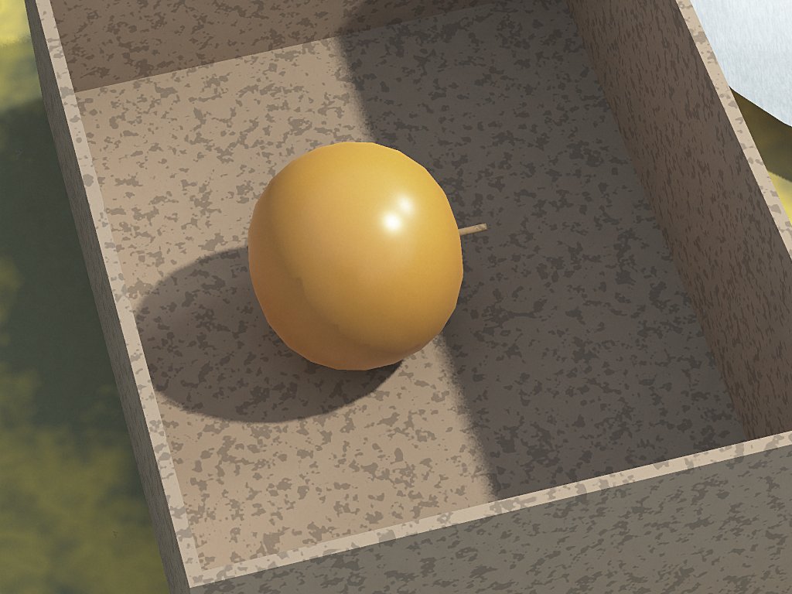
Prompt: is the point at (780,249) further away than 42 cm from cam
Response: yep

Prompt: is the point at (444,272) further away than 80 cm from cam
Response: yep

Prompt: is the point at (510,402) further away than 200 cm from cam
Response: nope

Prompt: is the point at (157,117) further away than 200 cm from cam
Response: nope

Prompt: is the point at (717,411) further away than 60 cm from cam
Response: yep

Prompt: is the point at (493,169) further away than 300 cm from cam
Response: nope

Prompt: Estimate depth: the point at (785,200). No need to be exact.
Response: 106 cm

